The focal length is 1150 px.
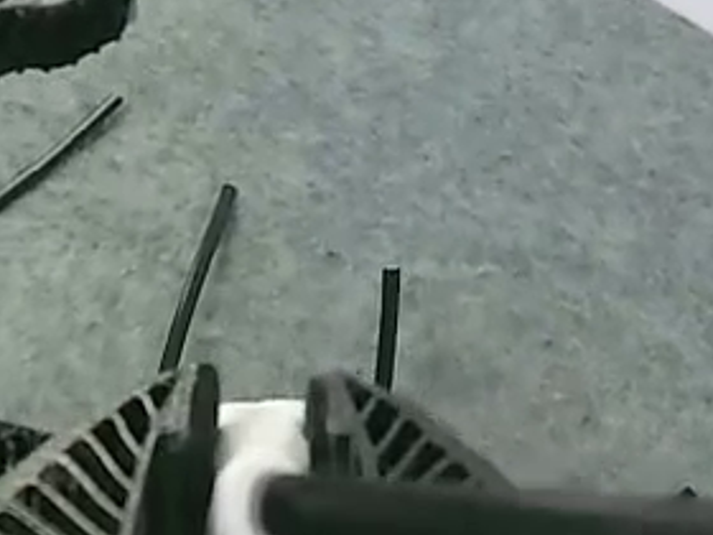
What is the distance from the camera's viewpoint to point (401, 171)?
40.5 centimetres

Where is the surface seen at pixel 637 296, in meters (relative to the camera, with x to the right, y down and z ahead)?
(0.096, 0.010, 0.394)

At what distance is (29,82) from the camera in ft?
1.308

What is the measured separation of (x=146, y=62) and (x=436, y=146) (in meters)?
0.110

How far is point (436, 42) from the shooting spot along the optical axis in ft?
1.463

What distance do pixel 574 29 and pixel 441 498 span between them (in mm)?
391

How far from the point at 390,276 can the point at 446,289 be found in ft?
0.063

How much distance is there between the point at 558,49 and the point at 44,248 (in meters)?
0.218

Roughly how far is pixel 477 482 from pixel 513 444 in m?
0.250

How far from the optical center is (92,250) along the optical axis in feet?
1.196

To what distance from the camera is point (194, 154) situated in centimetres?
39.4

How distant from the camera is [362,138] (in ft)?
1.347

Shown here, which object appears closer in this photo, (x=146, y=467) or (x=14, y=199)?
(x=146, y=467)

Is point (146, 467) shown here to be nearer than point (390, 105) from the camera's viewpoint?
Yes

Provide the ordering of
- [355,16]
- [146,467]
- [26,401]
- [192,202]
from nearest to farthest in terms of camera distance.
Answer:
[146,467] < [26,401] < [192,202] < [355,16]

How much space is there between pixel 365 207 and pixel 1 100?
13.1 cm

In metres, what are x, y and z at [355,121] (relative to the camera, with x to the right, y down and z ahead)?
(0.000, -0.053, 0.415)

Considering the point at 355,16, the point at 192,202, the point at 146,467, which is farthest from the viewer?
the point at 355,16

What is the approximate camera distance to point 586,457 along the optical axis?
35.7 cm

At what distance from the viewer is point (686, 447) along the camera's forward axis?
0.365 meters

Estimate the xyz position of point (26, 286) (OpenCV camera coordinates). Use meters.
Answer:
(-0.102, 0.006, 0.354)

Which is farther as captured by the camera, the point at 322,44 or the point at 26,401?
the point at 322,44

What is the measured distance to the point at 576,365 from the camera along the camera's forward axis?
14.74 inches
